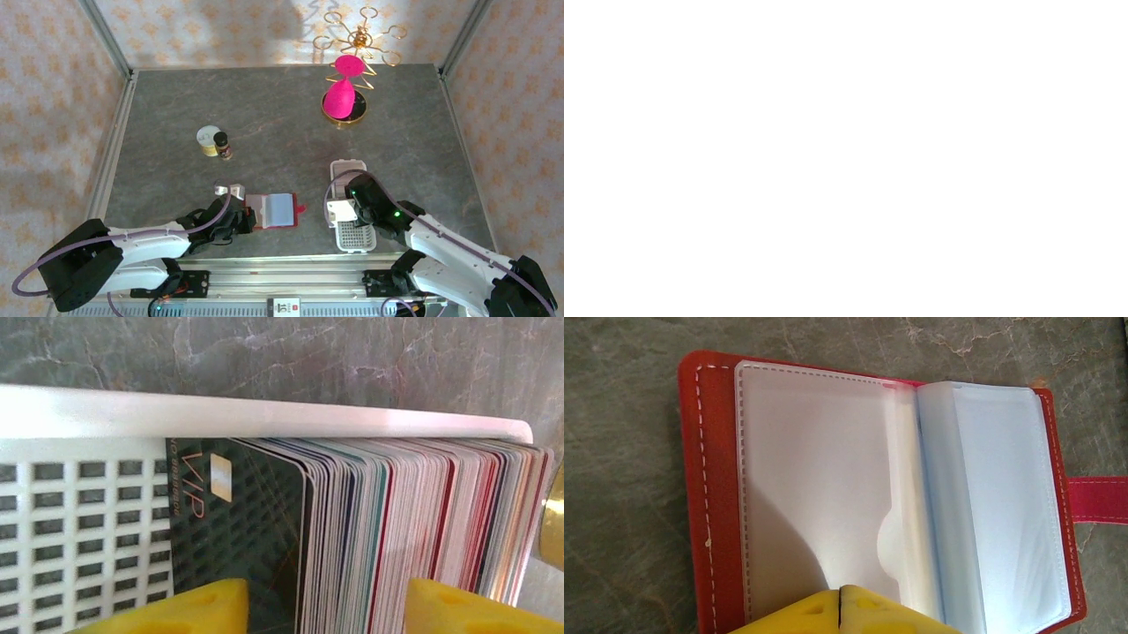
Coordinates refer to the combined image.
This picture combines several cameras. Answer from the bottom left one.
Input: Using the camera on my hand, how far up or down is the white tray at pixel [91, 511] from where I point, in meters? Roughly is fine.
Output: Target offset 0.01 m up.
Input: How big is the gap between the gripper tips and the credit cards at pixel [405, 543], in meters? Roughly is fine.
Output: I'd put it at 0.03 m.
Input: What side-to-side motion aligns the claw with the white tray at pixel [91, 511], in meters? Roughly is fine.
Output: Estimate: 0.06 m to the left.
